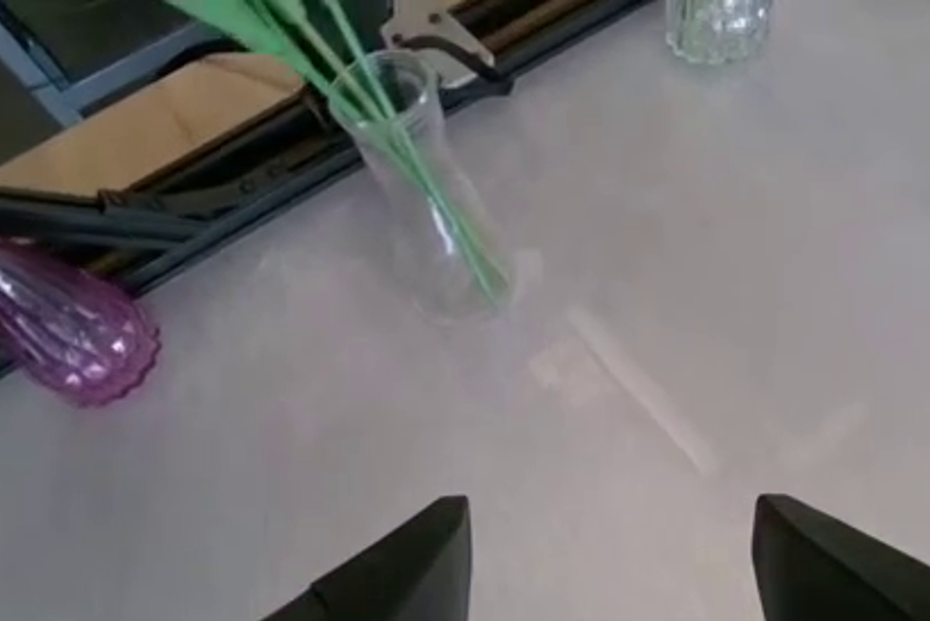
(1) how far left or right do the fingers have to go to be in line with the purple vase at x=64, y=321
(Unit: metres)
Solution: 0.267 m left
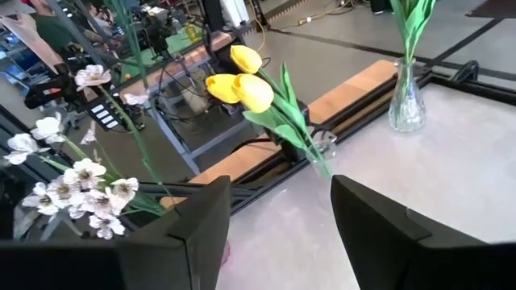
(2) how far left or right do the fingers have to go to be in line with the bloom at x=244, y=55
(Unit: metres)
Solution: 0.028 m left
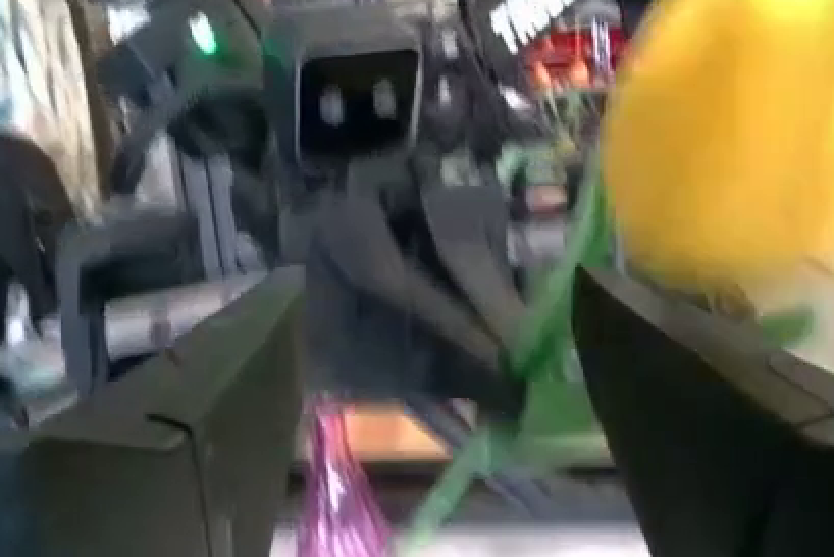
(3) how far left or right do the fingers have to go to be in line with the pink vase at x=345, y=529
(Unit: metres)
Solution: 0.025 m left
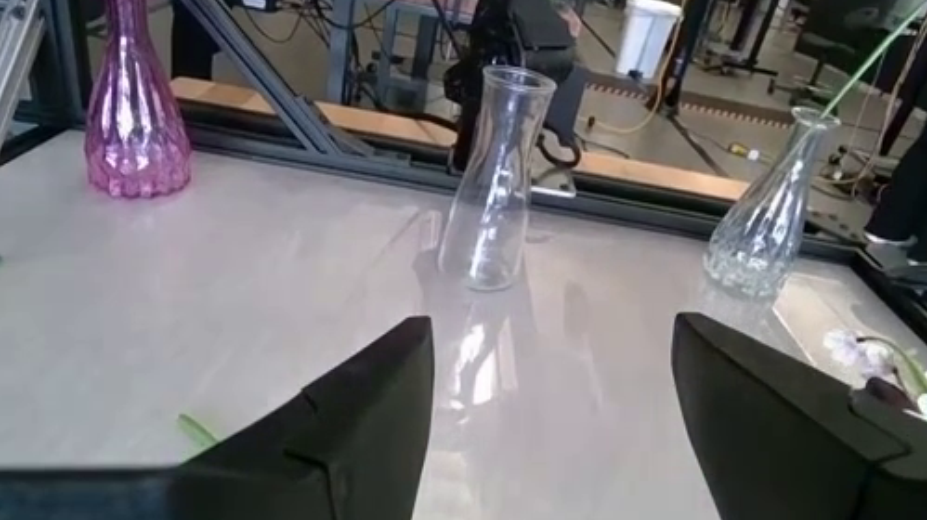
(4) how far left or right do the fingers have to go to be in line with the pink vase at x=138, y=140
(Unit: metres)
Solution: 0.257 m left
